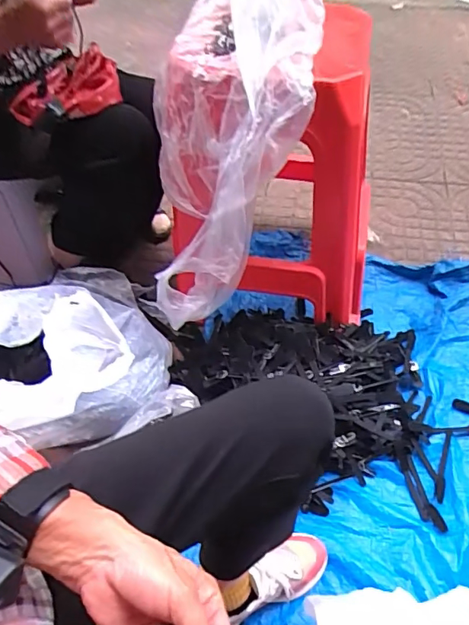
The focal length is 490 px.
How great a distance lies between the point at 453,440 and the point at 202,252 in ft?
1.886

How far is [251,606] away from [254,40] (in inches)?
32.97

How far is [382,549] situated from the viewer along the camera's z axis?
0.740 m

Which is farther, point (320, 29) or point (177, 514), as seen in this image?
point (320, 29)

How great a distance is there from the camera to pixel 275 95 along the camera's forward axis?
2.464 ft

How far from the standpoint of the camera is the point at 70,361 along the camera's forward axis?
2.638 ft

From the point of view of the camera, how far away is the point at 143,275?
1272mm

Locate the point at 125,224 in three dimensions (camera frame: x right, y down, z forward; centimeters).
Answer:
(-29.9, -23.6, 144.3)

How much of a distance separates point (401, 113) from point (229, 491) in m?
1.666

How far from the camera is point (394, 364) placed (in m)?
0.972

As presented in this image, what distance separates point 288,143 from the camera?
800 mm

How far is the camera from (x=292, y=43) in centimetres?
78.4

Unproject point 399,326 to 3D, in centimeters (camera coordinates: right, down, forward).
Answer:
(37.1, 3.4, 107.0)

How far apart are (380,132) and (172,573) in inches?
65.80

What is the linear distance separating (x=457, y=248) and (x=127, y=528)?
116.2 cm

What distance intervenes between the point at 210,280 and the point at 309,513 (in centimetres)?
45.8

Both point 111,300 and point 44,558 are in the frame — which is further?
point 111,300

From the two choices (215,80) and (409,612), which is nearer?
(409,612)

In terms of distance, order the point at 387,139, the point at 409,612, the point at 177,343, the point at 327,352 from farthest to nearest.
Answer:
the point at 387,139 → the point at 177,343 → the point at 327,352 → the point at 409,612

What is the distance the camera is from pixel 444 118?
1716mm

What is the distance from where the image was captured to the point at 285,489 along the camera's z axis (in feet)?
1.457

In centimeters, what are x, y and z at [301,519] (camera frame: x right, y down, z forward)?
(11.5, 35.5, 78.7)

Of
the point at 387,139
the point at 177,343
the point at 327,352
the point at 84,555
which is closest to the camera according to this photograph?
the point at 84,555
